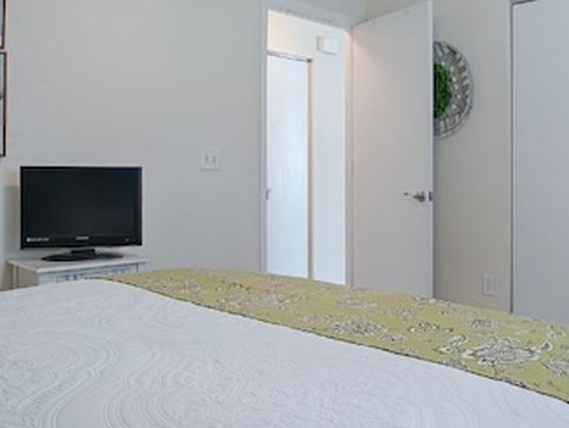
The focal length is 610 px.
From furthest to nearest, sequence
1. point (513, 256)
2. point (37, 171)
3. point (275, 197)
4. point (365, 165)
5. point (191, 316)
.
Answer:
1. point (275, 197)
2. point (365, 165)
3. point (513, 256)
4. point (37, 171)
5. point (191, 316)

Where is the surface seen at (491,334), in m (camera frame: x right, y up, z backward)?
(0.43, -0.25, -1.24)

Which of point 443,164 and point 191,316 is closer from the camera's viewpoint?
point 191,316

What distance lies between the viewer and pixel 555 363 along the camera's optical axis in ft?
3.36

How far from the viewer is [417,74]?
3.68 meters

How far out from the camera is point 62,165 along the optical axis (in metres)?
2.96

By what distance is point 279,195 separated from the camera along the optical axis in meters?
5.11

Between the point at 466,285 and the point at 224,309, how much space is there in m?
2.49

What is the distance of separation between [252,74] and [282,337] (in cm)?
260

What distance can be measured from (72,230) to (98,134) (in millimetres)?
506

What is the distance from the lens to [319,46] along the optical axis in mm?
5328

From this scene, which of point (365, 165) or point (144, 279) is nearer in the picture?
point (144, 279)

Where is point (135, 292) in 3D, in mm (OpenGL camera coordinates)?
(-418, -224, -1837)

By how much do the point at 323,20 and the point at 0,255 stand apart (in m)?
2.38

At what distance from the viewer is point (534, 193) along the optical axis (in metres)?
3.33

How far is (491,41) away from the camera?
11.5ft

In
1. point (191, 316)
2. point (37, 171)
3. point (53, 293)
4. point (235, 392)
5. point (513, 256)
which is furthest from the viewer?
point (513, 256)

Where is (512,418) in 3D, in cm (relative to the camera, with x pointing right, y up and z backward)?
(32, -28, -81)

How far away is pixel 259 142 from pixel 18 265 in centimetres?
148

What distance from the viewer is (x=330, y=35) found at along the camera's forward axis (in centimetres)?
534

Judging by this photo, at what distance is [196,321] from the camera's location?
1470mm

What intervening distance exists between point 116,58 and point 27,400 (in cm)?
244

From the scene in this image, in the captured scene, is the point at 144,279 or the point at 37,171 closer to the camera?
the point at 144,279
